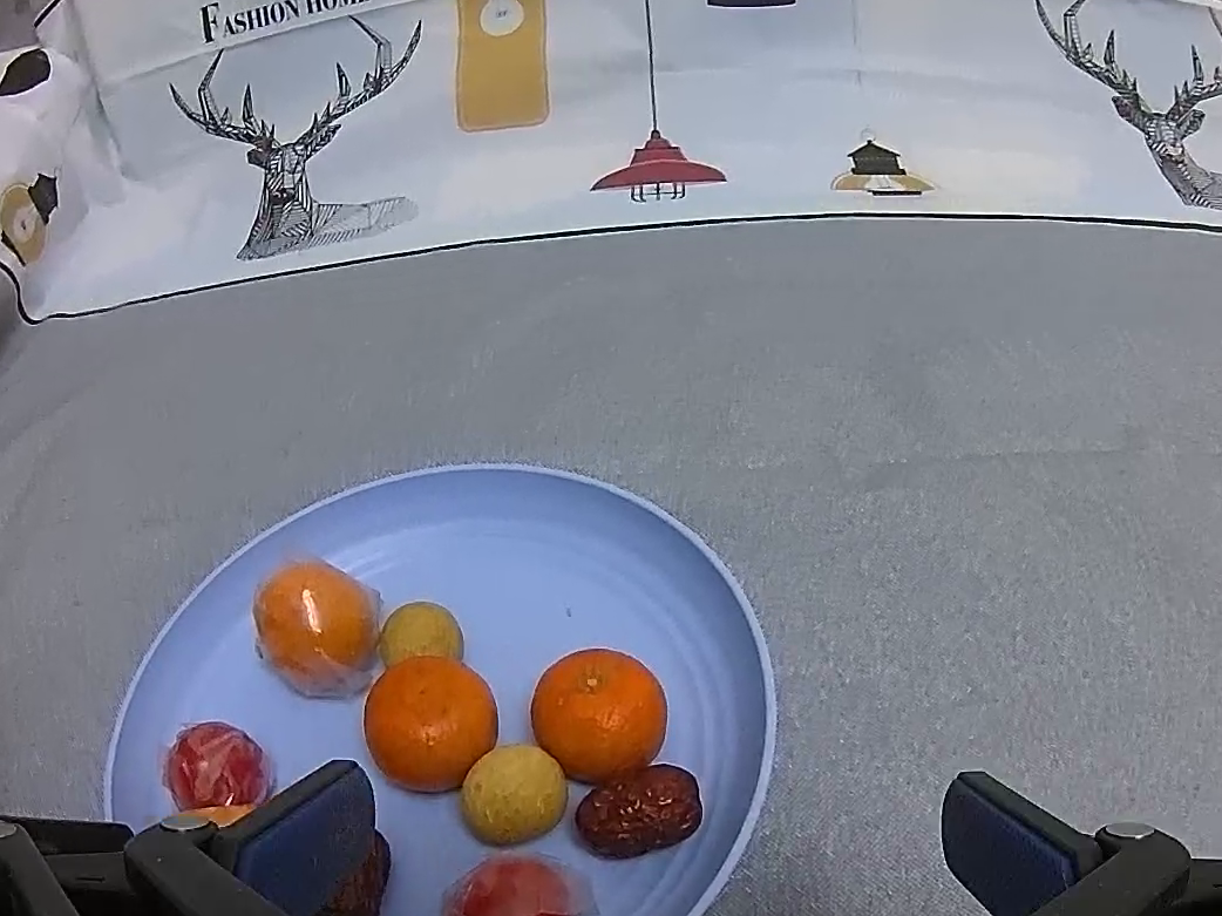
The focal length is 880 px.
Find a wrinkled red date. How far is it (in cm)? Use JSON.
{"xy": [640, 812], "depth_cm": 21.9}
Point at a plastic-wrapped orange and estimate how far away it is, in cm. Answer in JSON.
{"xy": [316, 630], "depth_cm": 25.5}
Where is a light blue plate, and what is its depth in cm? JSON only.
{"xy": [738, 628], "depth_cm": 25.1}
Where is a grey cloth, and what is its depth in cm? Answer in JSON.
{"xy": [1019, 510], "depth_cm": 30.0}
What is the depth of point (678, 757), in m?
0.243
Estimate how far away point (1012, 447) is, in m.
0.323
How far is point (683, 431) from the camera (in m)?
0.347
